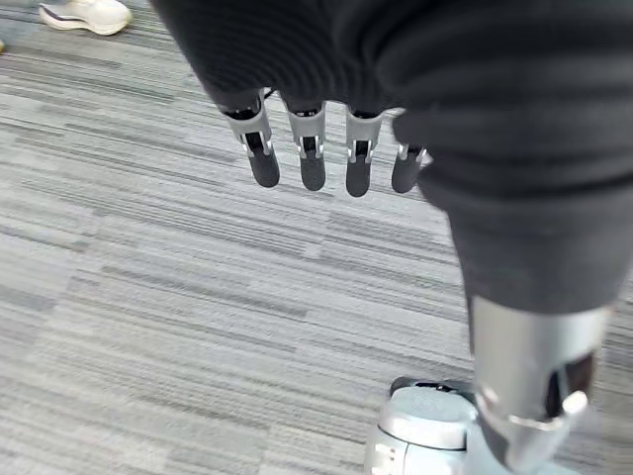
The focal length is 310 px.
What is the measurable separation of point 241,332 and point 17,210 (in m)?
0.523

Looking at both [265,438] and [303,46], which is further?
[265,438]

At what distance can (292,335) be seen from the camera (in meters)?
0.568

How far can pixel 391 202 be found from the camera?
66.7 centimetres

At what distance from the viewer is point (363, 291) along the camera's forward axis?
23.68 inches

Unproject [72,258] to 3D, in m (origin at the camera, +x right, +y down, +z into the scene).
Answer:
(-0.477, 0.006, 0.591)

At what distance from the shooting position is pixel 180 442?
1.715 feet

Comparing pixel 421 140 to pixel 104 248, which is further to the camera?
pixel 104 248

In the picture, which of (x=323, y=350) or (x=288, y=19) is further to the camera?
(x=323, y=350)

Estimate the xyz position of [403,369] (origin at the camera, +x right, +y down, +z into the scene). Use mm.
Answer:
(143, 205, 556)

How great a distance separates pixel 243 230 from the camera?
626 millimetres

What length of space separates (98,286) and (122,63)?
53.5 centimetres

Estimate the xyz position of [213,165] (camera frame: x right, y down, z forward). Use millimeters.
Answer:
(-236, -192, 665)

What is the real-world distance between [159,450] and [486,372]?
62.1 cm

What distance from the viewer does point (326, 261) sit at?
24.27 inches

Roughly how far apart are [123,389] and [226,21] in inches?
24.32

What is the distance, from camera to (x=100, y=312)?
22.15 inches

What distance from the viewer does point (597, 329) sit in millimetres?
63

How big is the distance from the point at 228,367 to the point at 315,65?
55.1 cm

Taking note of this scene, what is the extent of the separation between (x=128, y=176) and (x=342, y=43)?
724 millimetres

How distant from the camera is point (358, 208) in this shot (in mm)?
658
